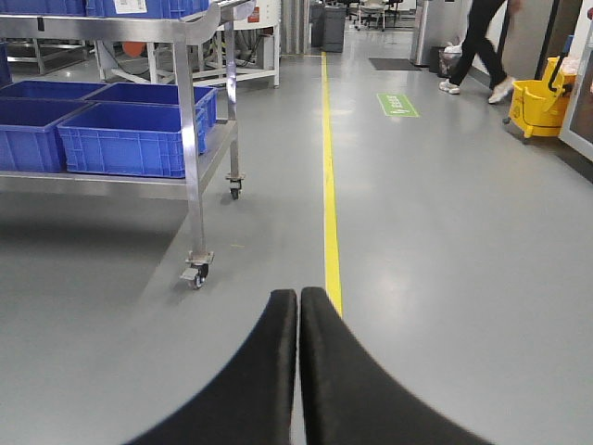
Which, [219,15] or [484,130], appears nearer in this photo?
[219,15]

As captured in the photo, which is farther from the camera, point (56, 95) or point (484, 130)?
point (484, 130)

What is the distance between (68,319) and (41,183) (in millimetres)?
453

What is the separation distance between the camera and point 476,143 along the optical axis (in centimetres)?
315.8

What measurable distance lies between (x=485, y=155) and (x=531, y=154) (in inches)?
12.25

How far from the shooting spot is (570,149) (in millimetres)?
3120

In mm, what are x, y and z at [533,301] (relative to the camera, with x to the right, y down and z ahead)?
(830, 330, 1627)

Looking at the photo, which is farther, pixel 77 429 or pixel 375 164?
pixel 375 164

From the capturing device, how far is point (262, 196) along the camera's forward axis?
2326mm

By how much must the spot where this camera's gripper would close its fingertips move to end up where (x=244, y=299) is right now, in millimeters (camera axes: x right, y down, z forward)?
(-181, 288, 1464)

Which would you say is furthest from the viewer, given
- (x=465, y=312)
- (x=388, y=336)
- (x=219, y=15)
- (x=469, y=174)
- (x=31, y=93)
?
(x=469, y=174)

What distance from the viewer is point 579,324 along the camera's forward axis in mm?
1523

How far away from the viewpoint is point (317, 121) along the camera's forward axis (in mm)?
3514

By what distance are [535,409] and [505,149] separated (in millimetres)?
2189

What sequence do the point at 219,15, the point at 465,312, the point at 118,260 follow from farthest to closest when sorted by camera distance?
1. the point at 118,260
2. the point at 465,312
3. the point at 219,15

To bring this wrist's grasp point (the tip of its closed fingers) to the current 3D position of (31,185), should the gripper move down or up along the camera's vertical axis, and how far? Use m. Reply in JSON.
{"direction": "up", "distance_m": 0.103}

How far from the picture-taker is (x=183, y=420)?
6.4 cm

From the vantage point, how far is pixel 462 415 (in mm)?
1193

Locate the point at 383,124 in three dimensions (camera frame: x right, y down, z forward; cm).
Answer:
(65.7, -63.4, 349.1)

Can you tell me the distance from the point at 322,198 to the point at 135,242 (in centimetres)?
91.7

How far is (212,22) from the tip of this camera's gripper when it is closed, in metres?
1.298

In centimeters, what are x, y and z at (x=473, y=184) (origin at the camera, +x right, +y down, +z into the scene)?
(96.8, -13.2, 253.2)

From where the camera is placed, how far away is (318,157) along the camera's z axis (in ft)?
9.309

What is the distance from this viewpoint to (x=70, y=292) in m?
1.602

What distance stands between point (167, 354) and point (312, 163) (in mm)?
1625

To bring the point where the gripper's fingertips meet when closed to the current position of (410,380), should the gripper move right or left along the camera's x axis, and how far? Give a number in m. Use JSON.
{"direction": "right", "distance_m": 0.316}

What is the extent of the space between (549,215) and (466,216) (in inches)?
16.23
